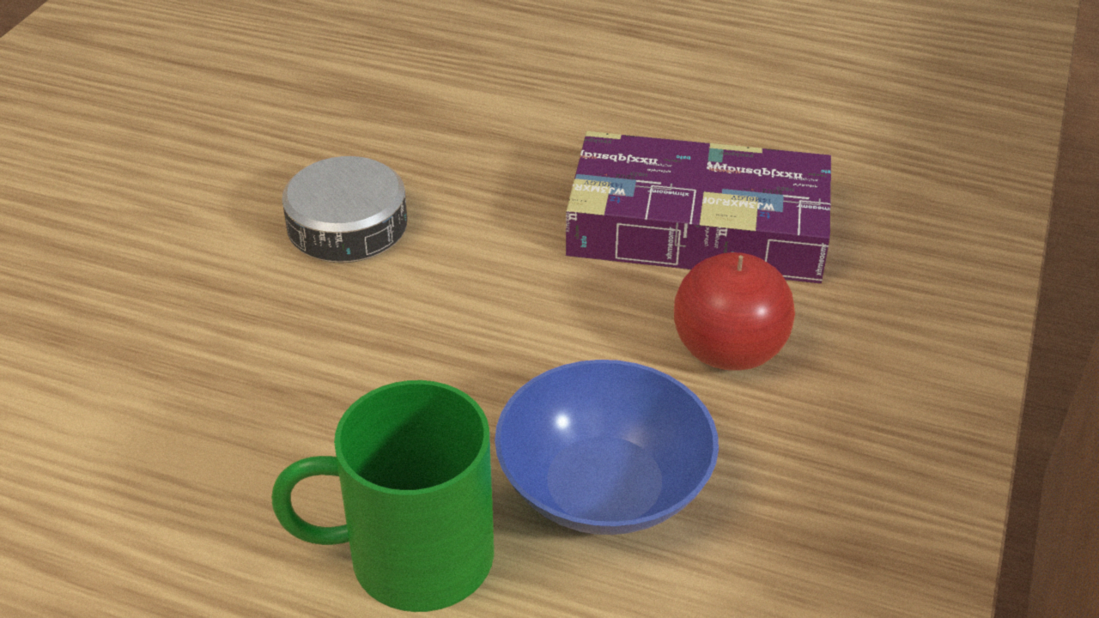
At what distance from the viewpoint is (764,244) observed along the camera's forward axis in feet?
2.971

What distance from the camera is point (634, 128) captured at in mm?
1057

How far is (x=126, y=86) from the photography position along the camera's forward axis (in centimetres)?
109.8

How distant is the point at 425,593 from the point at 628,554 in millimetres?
117

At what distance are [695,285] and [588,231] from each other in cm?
11.9

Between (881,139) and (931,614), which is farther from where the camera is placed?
(881,139)

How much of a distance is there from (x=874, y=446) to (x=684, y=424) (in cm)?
11.9

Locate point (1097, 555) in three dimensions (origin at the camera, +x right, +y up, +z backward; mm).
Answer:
(459, -207, -1134)

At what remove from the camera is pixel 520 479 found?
0.764 m

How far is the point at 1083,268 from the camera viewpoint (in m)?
1.886

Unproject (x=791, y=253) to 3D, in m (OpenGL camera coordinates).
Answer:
(0.162, 0.037, -0.907)

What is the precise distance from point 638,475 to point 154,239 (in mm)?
397

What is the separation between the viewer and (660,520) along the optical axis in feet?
2.387

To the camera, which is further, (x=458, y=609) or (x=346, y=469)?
(x=458, y=609)

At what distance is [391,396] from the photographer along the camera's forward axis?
0.716 meters

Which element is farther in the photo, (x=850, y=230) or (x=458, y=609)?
(x=850, y=230)

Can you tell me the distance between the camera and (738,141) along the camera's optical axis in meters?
1.045
